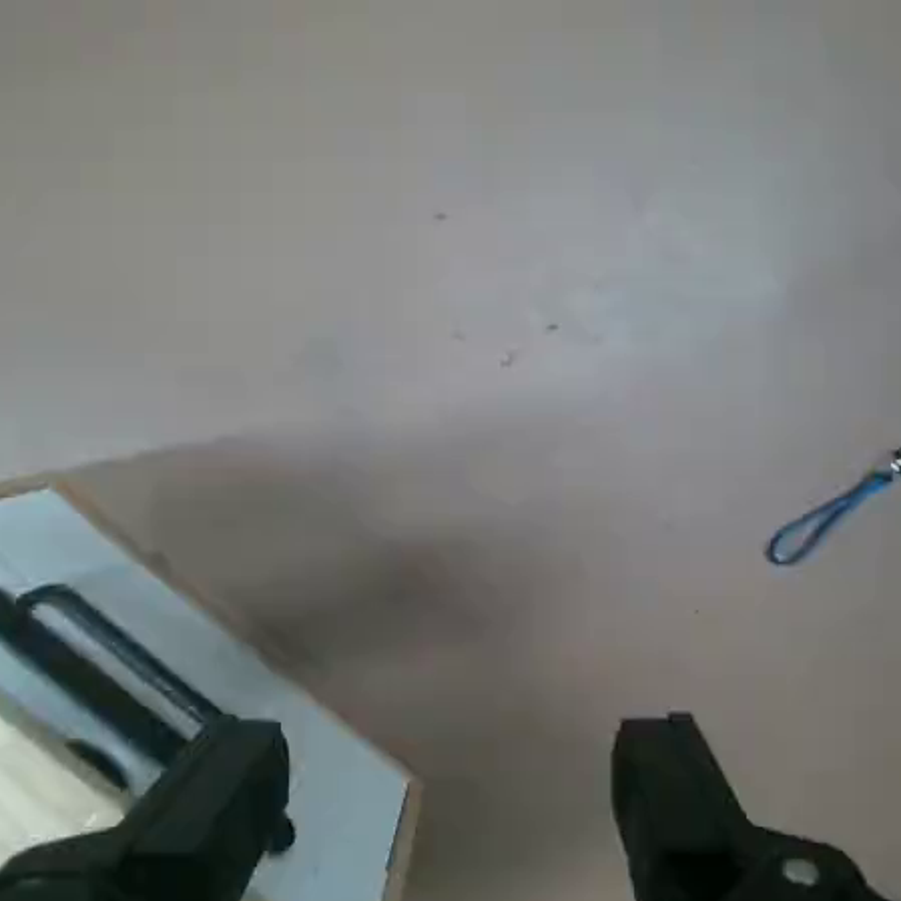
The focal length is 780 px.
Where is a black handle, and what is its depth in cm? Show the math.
Pixel: (59, 596)
Edge pixels: (34, 590), (219, 710)
Size in pixels = sqrt((219 - 34)^2 + (710 - 590)^2) = 221 px
Actual size ≈ 10.9 cm
Depth = focal length * actual size / size in pixels = 780 * 10.9 / 221 = 38.5 cm
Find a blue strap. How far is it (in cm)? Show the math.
Pixel: (803, 532)
Edge pixels: (771, 560), (875, 471)
Size in pixels = sqrt((875 - 771)^2 + (560 - 471)^2) = 137 px
Actual size ≈ 9.3 cm
Depth = focal length * actual size / size in pixels = 780 * 9.3 / 137 = 52.9 cm
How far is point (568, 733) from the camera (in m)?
0.56
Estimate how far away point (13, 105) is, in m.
0.50
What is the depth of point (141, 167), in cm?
50.5
